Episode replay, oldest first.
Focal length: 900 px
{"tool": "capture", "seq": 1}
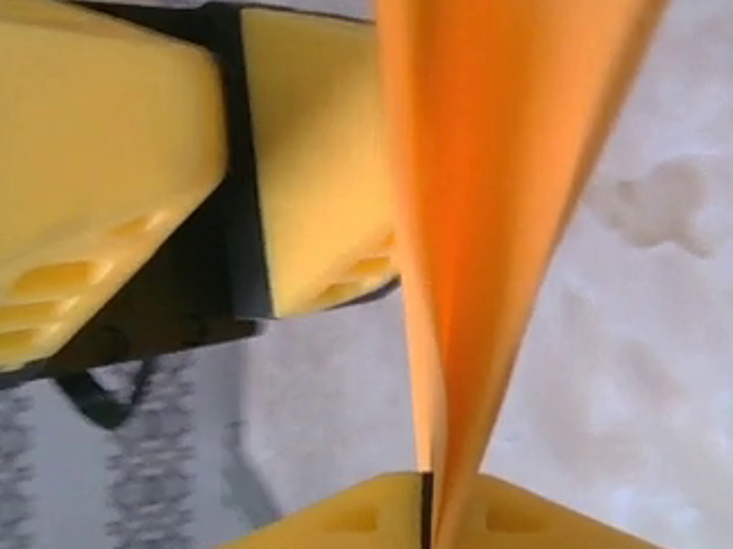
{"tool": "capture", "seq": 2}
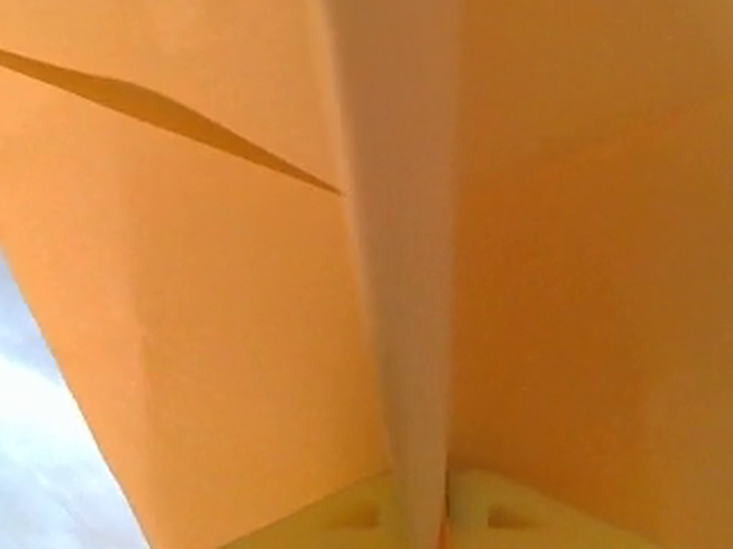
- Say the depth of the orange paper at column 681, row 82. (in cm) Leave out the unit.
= 9.5
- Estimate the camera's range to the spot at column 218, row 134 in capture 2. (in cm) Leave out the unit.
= 9.3
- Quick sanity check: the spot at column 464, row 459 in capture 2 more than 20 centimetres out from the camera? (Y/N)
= N
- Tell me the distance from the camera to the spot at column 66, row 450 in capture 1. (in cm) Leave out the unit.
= 78.8
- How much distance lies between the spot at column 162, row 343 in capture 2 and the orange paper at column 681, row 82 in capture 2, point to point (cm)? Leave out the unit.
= 6.4
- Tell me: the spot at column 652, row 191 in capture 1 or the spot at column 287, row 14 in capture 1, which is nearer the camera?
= spot at column 287, row 14 in capture 1
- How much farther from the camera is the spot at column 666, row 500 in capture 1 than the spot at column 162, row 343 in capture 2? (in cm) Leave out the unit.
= 16.9
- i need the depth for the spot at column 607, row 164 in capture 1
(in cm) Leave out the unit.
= 28.6
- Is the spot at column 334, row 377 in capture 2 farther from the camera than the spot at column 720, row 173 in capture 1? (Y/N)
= N
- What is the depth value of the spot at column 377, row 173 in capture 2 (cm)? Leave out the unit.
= 9.7
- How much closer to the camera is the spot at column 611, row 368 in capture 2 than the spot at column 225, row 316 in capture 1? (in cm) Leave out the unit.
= 8.0
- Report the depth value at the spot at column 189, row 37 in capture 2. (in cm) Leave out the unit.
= 9.1
